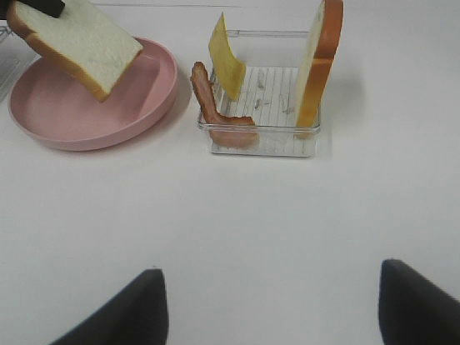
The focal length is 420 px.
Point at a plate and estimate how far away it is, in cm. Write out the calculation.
Pixel: (84, 117)
Edges: (12, 116), (177, 81)
Size in the image = √((177 − 12)² + (116 − 81)²) = 169 px
Real size ≈ 19.4 cm
Distance = focal length × real size ÷ size in the image = 420 × 19.4 ÷ 169 = 48.2 cm
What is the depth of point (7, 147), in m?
0.496
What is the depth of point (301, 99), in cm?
45.0
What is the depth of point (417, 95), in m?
0.536
